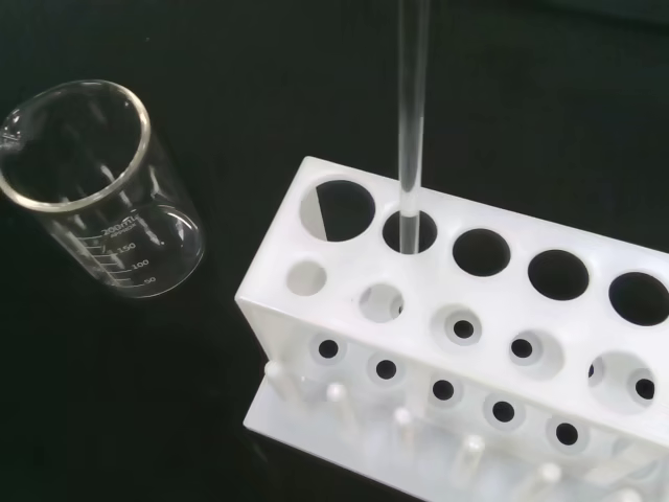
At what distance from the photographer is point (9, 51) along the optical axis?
440 millimetres

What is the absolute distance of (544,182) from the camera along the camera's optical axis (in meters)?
0.356

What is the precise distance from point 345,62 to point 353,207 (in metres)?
0.111

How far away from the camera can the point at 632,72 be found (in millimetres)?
387

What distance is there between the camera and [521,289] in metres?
0.231

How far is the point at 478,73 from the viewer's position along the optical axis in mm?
397

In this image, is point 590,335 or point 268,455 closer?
point 590,335

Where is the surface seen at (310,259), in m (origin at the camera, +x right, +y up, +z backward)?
(-0.010, -0.003, -0.245)

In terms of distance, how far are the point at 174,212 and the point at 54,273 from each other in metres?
0.094

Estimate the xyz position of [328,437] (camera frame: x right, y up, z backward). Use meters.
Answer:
(-0.004, -0.086, -0.295)

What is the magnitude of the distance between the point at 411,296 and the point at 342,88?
0.678 ft

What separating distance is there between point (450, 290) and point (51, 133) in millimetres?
198

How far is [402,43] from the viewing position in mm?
181

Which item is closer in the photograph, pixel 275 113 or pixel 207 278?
pixel 207 278

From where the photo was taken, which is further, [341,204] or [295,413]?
[341,204]

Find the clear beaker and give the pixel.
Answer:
(98, 188)

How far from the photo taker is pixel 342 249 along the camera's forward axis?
246mm

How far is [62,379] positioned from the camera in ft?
1.067
